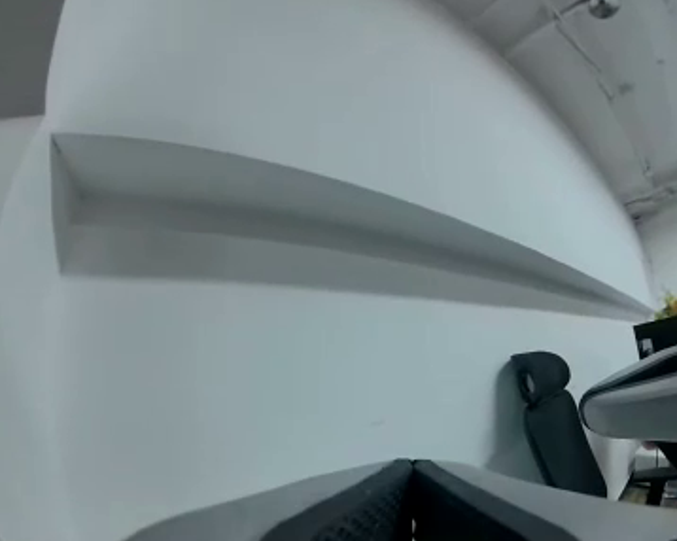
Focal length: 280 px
From where this photo was taken, how far away is the spot at (526, 470)? 66.0 centimetres
If you stretched a string from the spot at (526, 369) straight to the spot at (573, 294), how long would it be? 93.3 centimetres
Estimate the true distance between the spot at (526, 470) and the spot at (328, 349). 80.3 centimetres
What's the z-distance of the spot at (573, 479) from the camera? 53.9 centimetres
